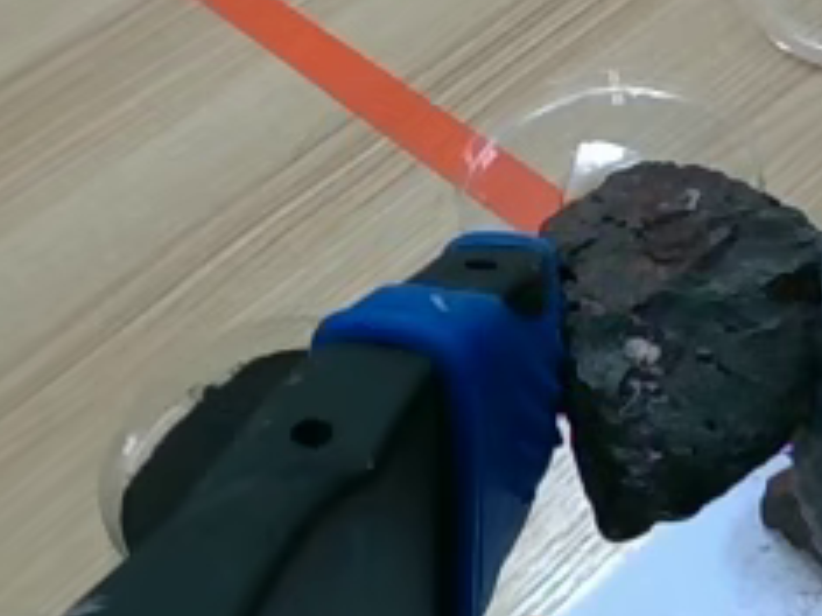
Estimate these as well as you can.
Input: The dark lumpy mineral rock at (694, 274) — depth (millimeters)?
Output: 128 mm
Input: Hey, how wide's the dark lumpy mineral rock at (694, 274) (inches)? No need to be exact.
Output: 1 in
